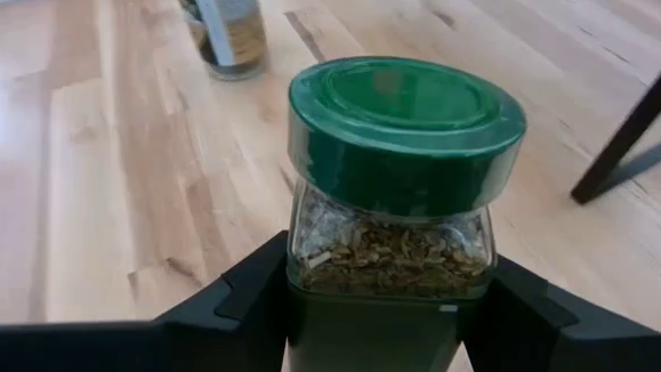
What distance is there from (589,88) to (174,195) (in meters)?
0.323

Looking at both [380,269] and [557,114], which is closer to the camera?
[380,269]

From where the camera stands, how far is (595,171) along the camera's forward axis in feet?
0.682

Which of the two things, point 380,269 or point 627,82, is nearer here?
point 380,269

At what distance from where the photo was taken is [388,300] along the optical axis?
2.80 inches

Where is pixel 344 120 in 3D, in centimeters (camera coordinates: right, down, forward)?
(0.2, -1.1, 6.2)

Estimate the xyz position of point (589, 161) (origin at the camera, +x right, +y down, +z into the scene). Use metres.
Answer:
(0.175, -0.017, 0.245)

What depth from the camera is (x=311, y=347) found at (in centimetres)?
8.2

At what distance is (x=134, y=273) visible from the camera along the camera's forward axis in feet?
0.719

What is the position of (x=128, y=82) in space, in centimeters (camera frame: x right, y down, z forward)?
(-17.7, -9.0, 32.7)

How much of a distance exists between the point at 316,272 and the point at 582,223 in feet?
0.701

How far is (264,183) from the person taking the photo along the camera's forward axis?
0.251 metres

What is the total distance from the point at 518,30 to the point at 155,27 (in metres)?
0.354

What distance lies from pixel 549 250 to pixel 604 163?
0.186ft

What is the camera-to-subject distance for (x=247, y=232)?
230 mm

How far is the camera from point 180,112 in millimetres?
299

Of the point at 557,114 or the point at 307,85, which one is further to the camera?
the point at 557,114

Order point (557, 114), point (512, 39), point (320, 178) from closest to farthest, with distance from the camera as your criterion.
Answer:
point (320, 178)
point (557, 114)
point (512, 39)

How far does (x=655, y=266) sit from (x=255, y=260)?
231 millimetres

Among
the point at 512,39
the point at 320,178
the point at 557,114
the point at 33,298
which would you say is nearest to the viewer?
the point at 320,178

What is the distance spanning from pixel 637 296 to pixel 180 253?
10.06 inches

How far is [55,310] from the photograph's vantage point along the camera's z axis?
209 mm

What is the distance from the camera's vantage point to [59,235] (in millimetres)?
238
